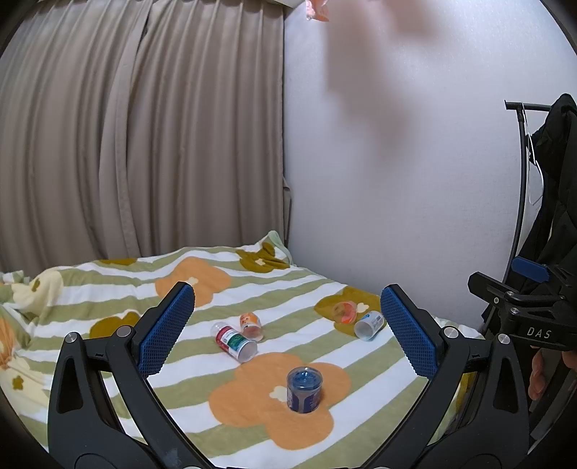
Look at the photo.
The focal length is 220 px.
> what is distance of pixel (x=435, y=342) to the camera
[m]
0.059 m
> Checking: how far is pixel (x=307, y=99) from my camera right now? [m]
1.090 m
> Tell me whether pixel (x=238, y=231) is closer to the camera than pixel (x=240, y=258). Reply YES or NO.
NO
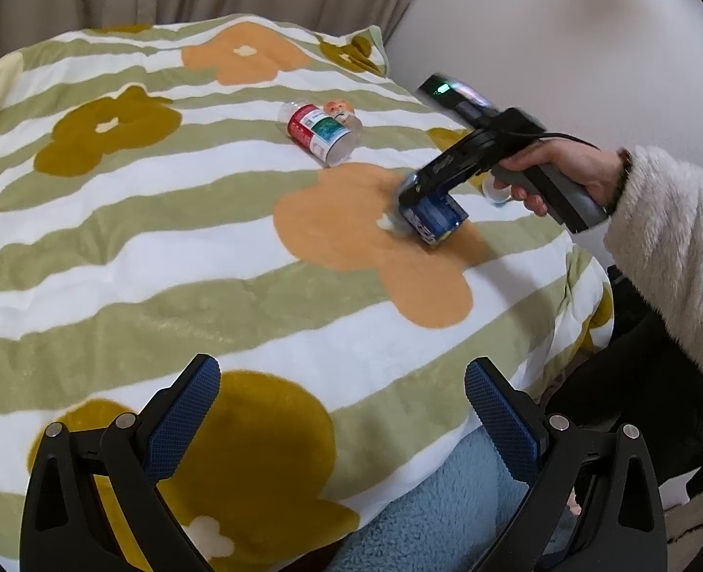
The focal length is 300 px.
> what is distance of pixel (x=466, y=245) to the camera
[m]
0.401 m
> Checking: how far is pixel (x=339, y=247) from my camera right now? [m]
0.313 m
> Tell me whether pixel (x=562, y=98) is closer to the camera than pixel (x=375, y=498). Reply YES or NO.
NO
